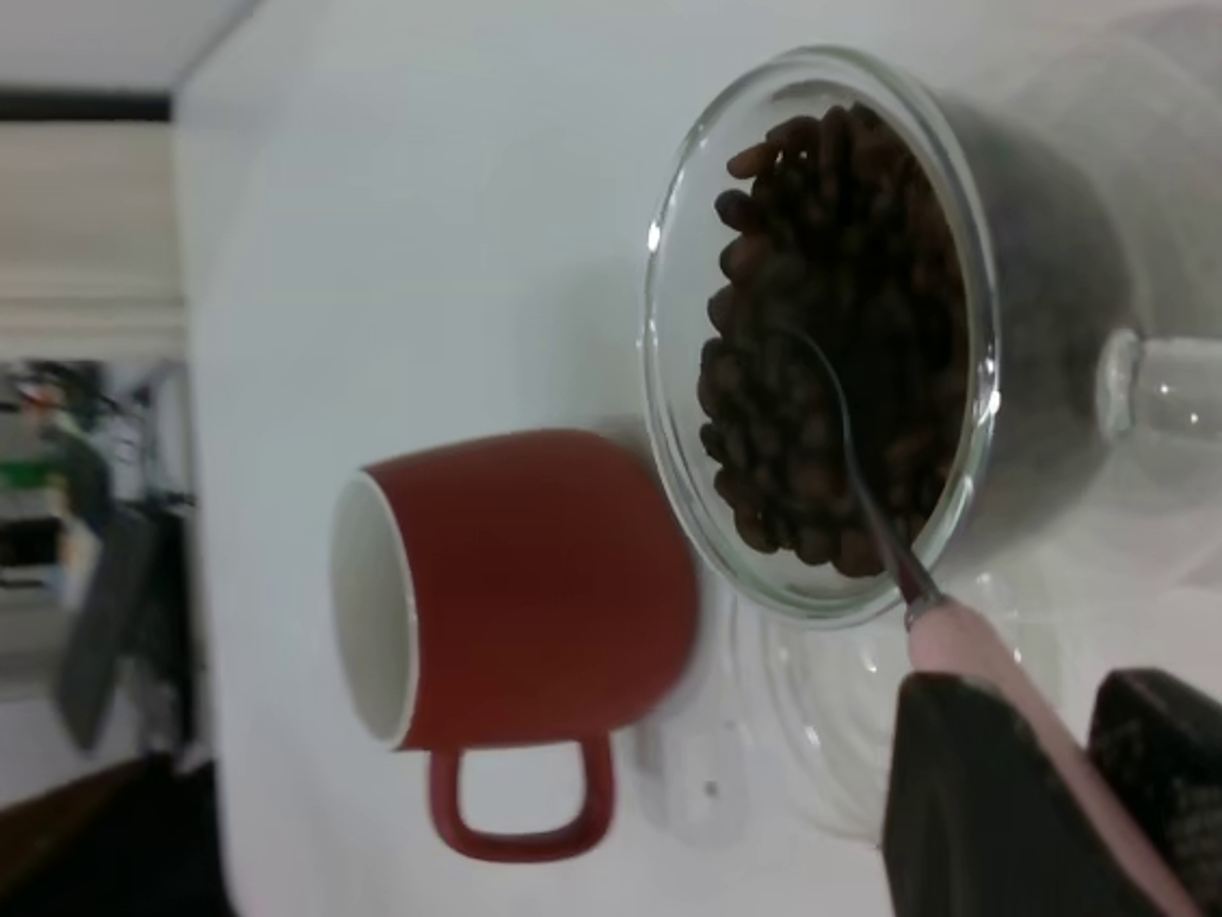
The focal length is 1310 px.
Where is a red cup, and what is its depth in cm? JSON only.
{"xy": [517, 591], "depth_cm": 34.6}
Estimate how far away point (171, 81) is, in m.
0.91
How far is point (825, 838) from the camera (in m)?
0.33
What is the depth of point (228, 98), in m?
0.82
